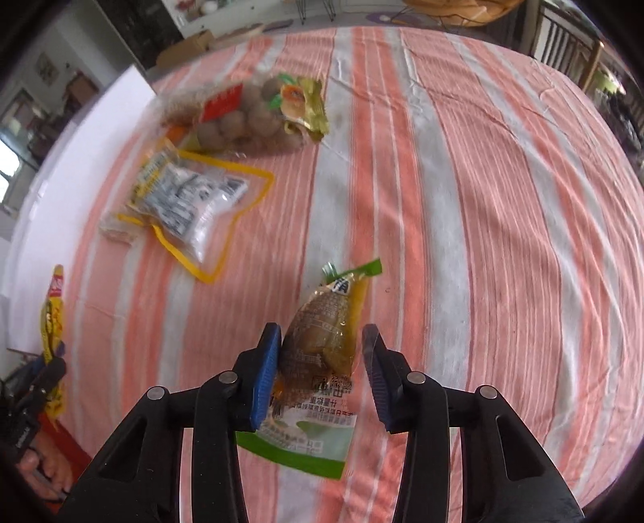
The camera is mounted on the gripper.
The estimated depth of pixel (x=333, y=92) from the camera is 0.209 meters.
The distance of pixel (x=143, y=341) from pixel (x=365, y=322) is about 0.180 meters.
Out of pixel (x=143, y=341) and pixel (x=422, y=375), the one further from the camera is pixel (x=143, y=341).
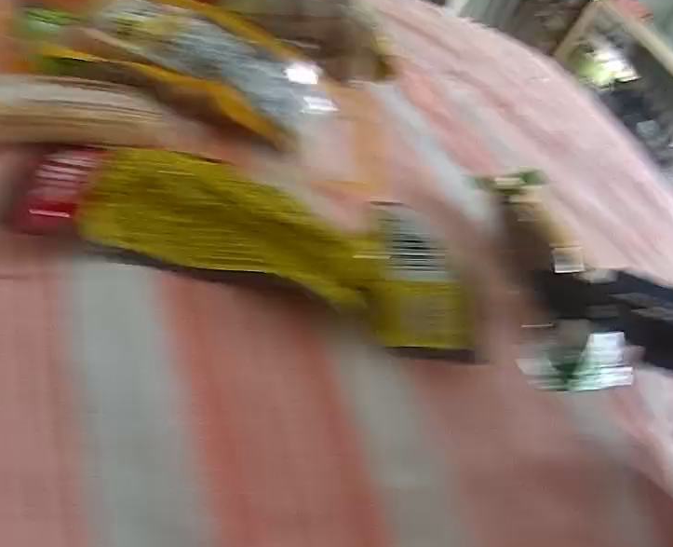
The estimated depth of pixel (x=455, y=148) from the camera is 0.333 meters.
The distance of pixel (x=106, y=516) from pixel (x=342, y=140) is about 0.209 meters.
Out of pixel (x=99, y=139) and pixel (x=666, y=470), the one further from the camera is pixel (x=666, y=470).
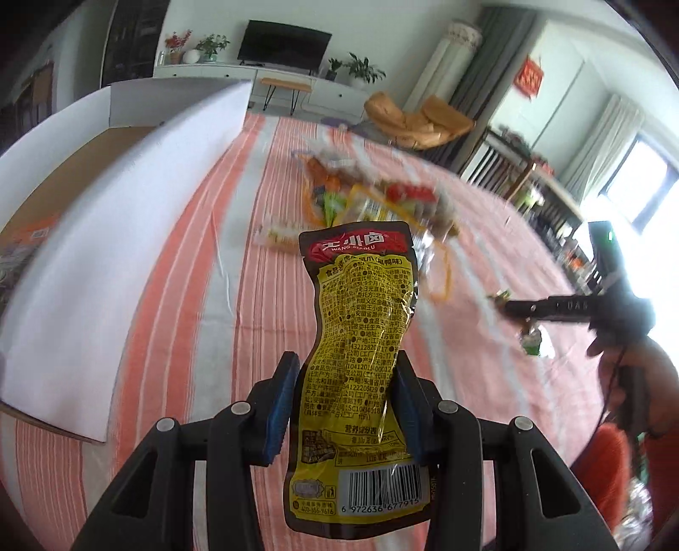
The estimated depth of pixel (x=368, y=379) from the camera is 0.097 meters.
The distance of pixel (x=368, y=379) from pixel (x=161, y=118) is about 0.529 meters.
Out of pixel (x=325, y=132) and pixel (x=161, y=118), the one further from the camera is pixel (x=325, y=132).
